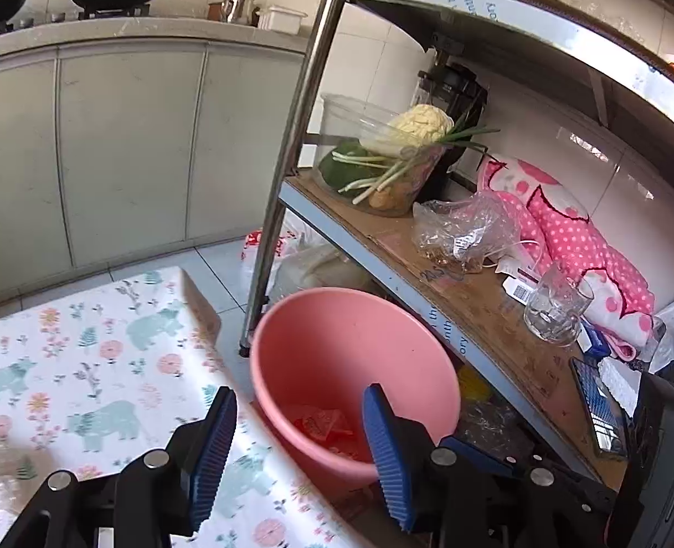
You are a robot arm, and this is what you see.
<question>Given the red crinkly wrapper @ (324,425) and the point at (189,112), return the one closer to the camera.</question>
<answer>The closer one is the red crinkly wrapper @ (324,425).</answer>
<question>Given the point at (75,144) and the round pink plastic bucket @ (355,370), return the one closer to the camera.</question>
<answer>The closer one is the round pink plastic bucket @ (355,370).</answer>
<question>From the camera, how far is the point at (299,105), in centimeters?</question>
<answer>Roughly 52.6 centimeters from the viewpoint.</answer>
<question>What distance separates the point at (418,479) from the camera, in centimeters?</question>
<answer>Its depth is about 7.0 centimeters.</answer>
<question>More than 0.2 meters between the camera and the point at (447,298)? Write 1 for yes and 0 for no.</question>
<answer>1</answer>
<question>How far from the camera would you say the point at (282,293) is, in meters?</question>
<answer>Depth: 0.656 meters.</answer>
